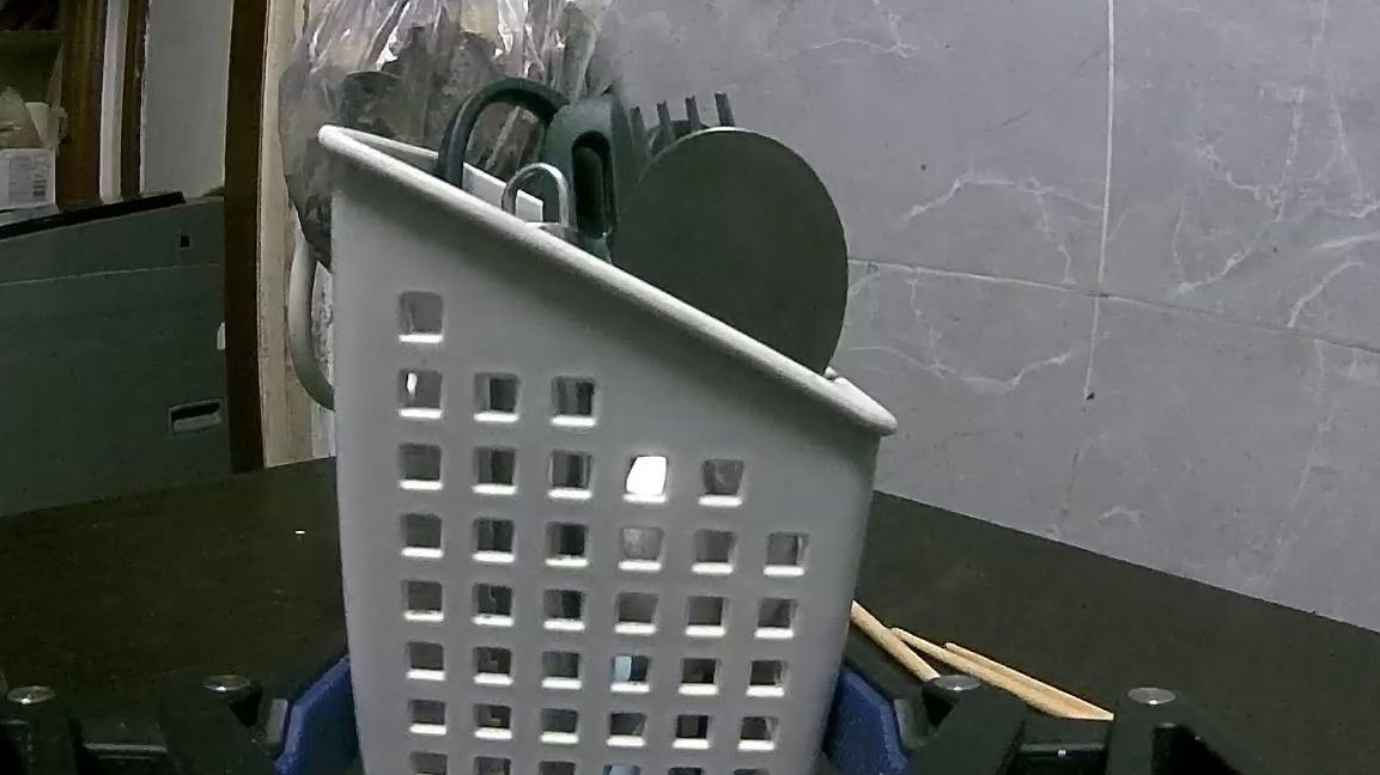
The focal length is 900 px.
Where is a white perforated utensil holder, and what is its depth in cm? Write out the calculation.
Pixel: (599, 506)
Edges: (340, 520), (870, 493)
Span in pixels = √((870 − 340)² + (520 − 493)²) = 531 px
Actual span ≈ 6.2 cm
Distance from the camera = focal length × actual span / span in pixels = 900 × 6.2 / 531 = 10.5 cm
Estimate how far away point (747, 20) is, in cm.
56.4
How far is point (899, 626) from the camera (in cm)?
36.3
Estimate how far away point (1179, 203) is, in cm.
39.1
